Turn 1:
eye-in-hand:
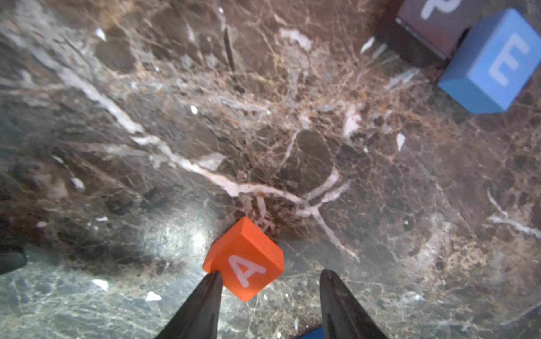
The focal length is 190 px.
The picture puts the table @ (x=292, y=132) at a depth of 10 centimeters.
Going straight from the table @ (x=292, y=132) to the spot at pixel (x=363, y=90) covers 4 centimeters.
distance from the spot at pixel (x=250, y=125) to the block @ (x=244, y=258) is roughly 6 centimeters
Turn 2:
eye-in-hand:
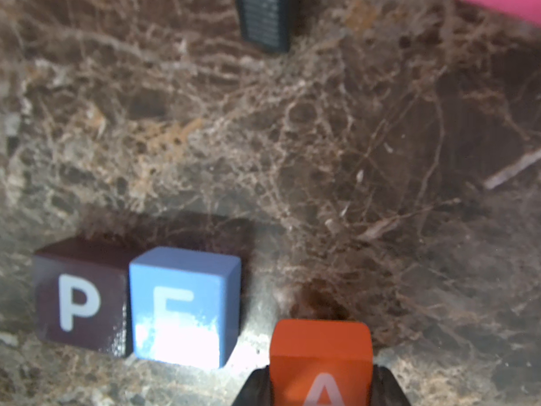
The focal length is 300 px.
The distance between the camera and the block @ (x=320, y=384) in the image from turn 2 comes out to 8 centimeters.
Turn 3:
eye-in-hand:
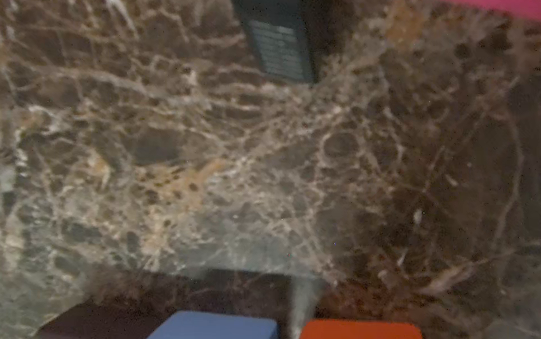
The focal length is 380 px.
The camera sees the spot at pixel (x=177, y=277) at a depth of 11 centimeters.
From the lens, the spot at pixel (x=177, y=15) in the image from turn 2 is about 9 centimeters away.
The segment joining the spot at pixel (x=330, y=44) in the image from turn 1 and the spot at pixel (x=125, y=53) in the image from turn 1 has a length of 9 centimeters.
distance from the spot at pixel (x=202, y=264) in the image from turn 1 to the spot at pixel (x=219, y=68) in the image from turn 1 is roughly 10 centimeters
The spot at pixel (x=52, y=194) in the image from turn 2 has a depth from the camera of 11 centimeters.
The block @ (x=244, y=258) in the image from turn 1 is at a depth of 9 centimeters.
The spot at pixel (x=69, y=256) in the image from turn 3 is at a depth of 12 centimeters.
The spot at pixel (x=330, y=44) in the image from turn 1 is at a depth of 9 centimeters.
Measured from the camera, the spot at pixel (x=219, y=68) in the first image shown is 9 centimeters away.
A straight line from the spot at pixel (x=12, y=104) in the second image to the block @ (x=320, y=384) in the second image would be 13 centimeters long.
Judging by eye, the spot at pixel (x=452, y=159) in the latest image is 8 centimeters from the camera.
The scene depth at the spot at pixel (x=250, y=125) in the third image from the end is 10 centimeters.
